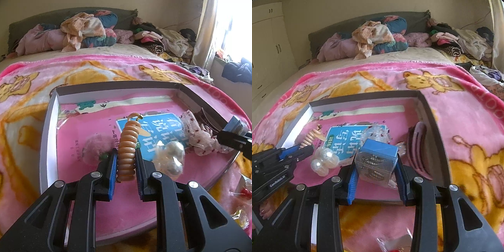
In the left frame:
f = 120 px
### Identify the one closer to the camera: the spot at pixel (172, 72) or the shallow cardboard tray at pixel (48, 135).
shallow cardboard tray at pixel (48, 135)

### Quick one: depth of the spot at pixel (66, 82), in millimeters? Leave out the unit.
279

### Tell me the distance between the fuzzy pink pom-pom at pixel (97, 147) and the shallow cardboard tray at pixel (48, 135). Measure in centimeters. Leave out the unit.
6.1

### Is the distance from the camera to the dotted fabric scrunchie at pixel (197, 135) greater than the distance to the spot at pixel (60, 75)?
No.

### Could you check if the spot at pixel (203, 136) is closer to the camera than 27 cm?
Yes.

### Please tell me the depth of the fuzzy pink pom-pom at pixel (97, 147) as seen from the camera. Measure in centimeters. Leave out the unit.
12.7

